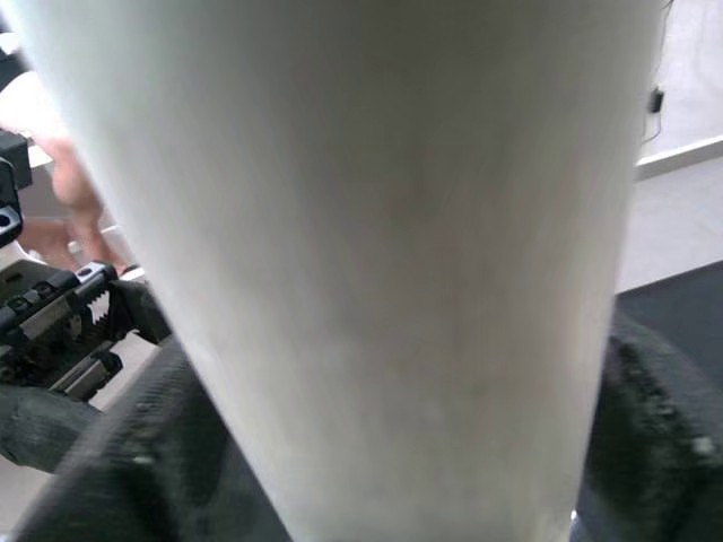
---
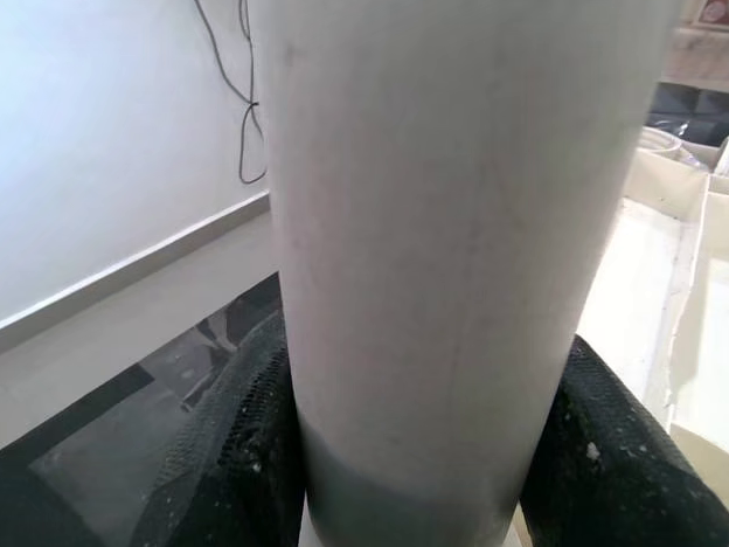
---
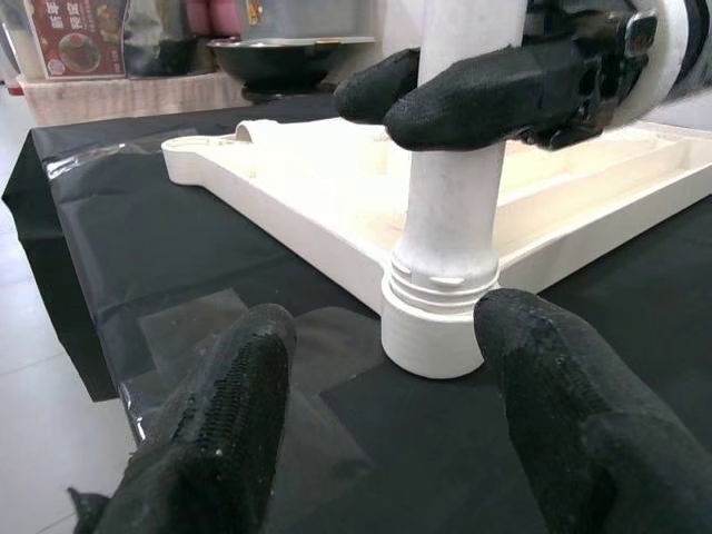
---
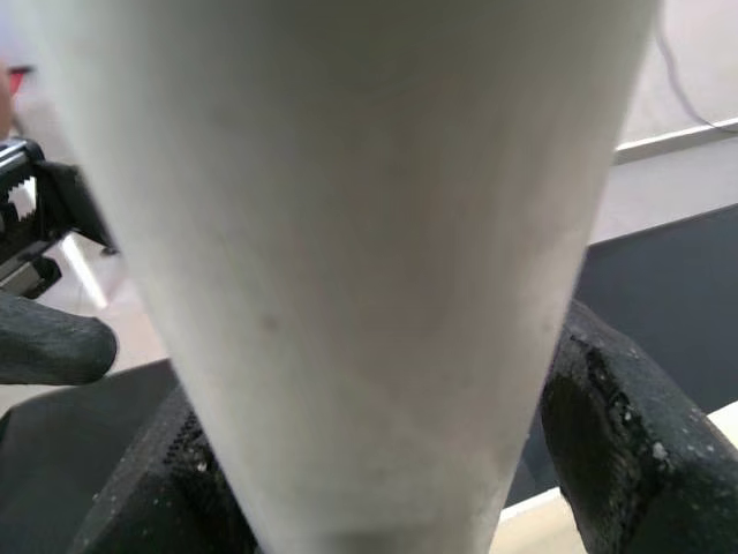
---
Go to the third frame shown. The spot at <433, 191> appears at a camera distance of 17.3 cm.
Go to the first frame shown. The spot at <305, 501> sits 6.1 cm from the camera.
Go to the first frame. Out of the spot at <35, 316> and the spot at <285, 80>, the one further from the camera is the spot at <35, 316>.
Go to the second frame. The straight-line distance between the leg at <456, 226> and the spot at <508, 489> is 4.1 cm.
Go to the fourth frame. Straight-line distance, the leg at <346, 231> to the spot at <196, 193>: 1.3 cm.
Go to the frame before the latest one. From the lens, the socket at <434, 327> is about 18.9 cm away.
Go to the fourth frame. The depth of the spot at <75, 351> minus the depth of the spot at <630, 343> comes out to 4.5 cm.
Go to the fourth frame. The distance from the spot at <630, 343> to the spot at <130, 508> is 7.1 cm.
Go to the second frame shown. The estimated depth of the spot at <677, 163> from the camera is 27.7 cm.
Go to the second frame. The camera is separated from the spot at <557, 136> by 4.4 cm.
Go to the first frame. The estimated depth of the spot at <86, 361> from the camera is 17.2 cm.
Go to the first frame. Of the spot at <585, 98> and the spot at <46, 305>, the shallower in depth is the spot at <585, 98>.
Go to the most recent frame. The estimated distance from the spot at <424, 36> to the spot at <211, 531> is 6.3 cm.
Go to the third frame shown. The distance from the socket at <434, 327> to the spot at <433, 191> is 5.6 cm.
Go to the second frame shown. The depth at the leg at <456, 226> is 4.8 cm.
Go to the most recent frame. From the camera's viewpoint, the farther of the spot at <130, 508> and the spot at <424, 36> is the spot at <130, 508>.
